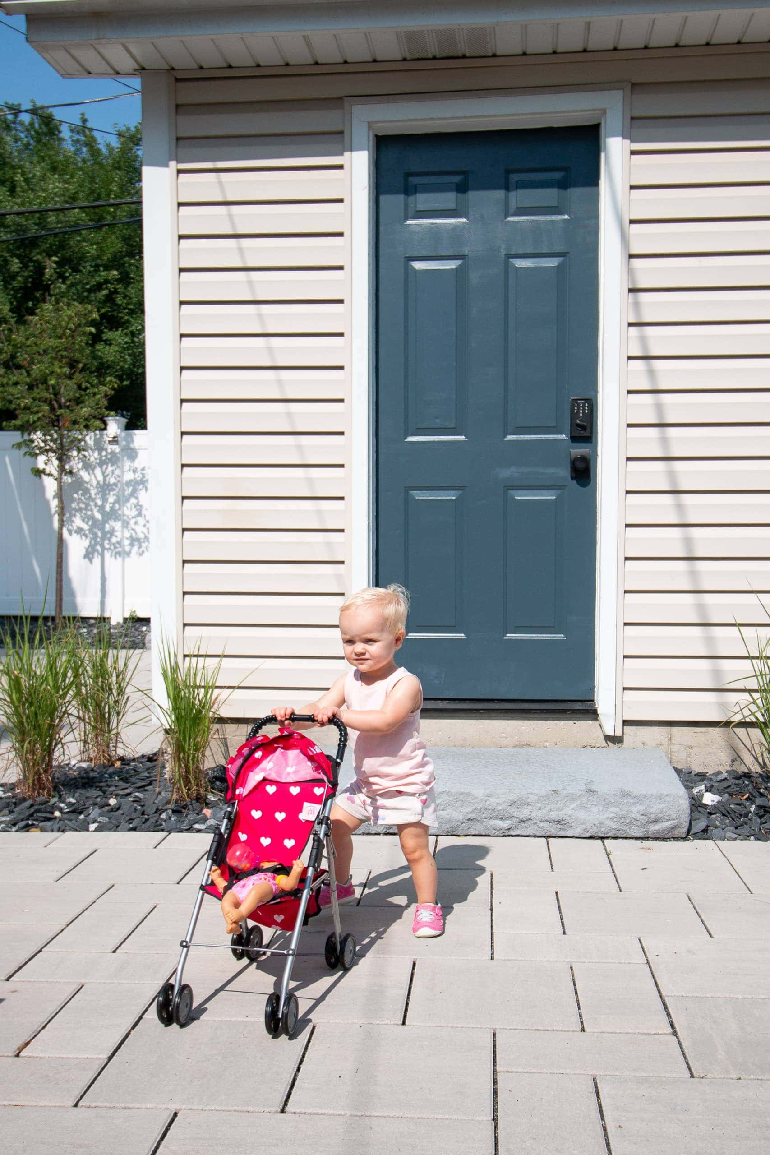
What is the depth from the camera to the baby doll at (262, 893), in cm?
269.3
